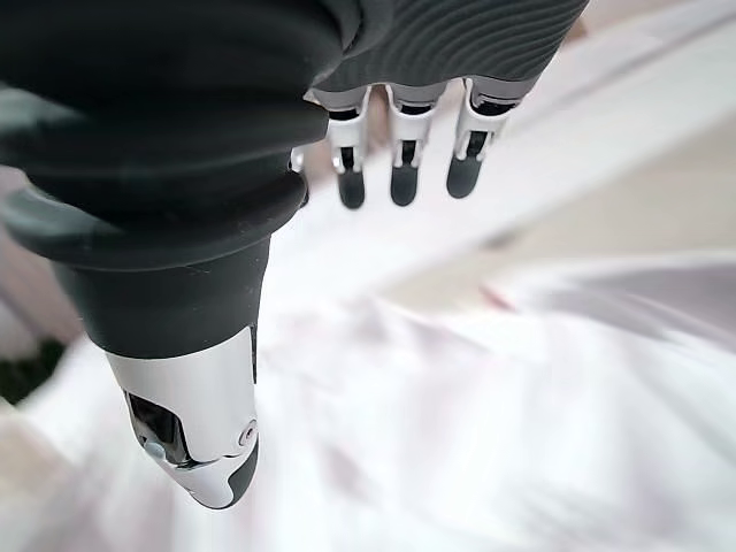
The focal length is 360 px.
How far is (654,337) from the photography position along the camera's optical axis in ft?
0.48

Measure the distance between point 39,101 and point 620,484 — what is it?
160 millimetres

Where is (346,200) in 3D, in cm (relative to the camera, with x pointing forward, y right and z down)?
(18.1, -0.3, -4.6)

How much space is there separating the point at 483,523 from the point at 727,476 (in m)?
0.07

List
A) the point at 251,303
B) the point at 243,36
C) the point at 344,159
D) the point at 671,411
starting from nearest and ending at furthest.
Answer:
the point at 243,36
the point at 251,303
the point at 671,411
the point at 344,159

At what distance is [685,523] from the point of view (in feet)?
0.31

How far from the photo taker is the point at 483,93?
0.420ft

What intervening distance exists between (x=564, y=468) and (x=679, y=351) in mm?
66

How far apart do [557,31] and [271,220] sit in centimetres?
9.3

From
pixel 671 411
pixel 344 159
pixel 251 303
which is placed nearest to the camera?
pixel 251 303

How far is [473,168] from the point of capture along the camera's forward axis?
6.85 inches

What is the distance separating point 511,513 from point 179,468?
0.348 feet

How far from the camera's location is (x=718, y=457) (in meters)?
0.10

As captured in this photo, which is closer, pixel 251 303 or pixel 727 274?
pixel 251 303

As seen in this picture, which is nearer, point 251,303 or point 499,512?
point 251,303

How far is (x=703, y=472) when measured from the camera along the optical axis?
10.3cm

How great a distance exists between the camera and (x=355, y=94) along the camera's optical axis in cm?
12.2

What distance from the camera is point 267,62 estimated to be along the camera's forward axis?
4.8cm

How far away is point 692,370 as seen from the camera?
129 mm

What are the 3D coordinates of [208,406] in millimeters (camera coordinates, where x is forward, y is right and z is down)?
(69, -28, 22)

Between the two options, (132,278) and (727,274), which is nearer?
(132,278)

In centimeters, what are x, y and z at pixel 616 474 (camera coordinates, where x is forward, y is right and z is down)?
(11.3, 8.3, 5.8)

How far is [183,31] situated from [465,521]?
150mm
